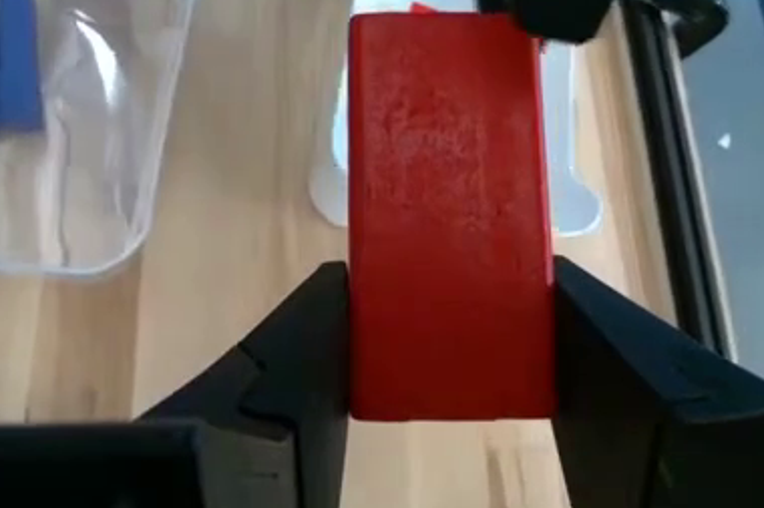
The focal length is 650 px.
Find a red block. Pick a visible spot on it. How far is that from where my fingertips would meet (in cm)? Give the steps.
Where the fingertips would meet: at (442, 288), depth ≈ 10.9 cm
Red block: at (449, 197), depth ≈ 9.5 cm
Ahead = object depth − fingertip depth = 9.5 − 10.9 = -1.4 cm
Right of the fingertips ≈ 0.0 cm
Down from the fingertips ≈ -1.6 cm
Distance = √(ahead² + right² + down²) = √((-1.4)² + 0.0² + (-1.6)²) = 2.1 cm
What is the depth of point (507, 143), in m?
0.10
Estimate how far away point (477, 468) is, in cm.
34.2
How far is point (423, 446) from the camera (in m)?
0.34
